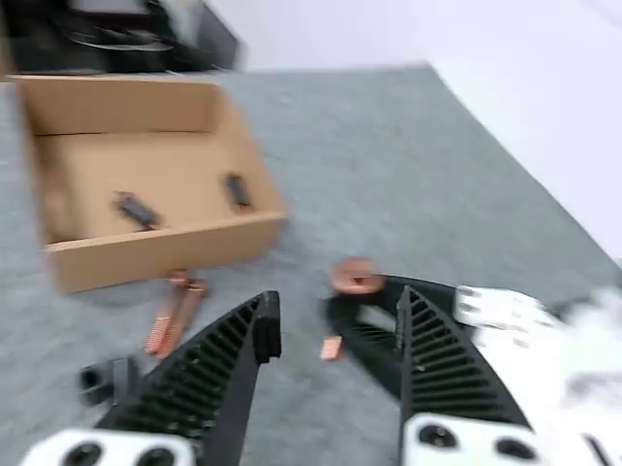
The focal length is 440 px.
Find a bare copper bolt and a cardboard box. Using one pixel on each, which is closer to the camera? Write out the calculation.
Bare copper bolt: pixel (178, 281), depth: about 37.6 cm
Cardboard box: pixel (162, 141), depth: about 47.6 cm
Comparison: 37.6 < 47.6
Closer: bare copper bolt
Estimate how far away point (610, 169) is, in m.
0.573
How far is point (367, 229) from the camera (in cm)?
47.5
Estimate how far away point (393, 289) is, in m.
0.229
